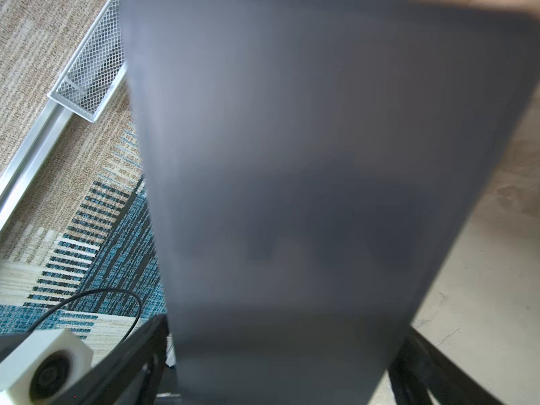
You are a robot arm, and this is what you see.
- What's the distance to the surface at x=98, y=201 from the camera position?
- 42.9 cm or so.
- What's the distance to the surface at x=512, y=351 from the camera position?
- 21.0 cm or so.
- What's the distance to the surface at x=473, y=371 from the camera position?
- 22.3 cm or so.
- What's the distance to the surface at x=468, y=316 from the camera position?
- 23.9 cm or so.
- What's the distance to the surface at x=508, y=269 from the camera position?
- 23.1 cm or so.
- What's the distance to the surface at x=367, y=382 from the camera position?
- 8.5 cm or so.
